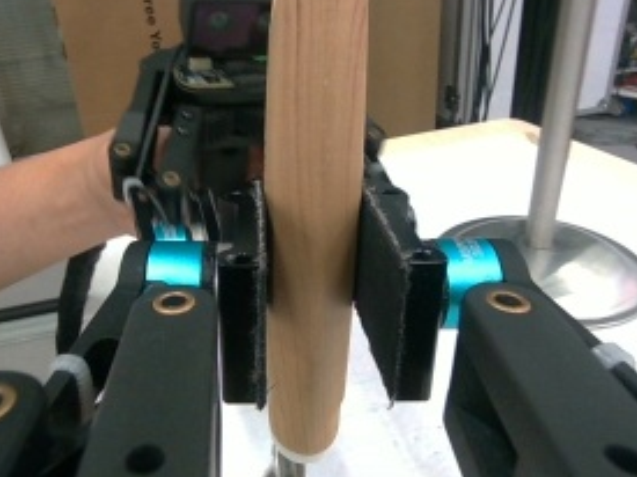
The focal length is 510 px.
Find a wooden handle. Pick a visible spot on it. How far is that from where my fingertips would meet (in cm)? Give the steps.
Where the fingertips would meet: at (296, 232), depth ≈ 11.2 cm
Wooden handle: at (316, 65), depth ≈ 8.3 cm
Forward = object depth - fingertip depth = 8.3 - 11.2 = -2.9 cm
Right of the fingertips ≈ 0.1 cm
Down from the fingertips ≈ -2.9 cm
Straight-line distance = √(forward² + right² + down²) = √((-2.9)² + 0.1² + (-2.9)²) = 4.1 cm
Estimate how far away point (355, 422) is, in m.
0.268
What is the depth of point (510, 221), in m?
0.428
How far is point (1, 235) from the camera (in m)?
0.318
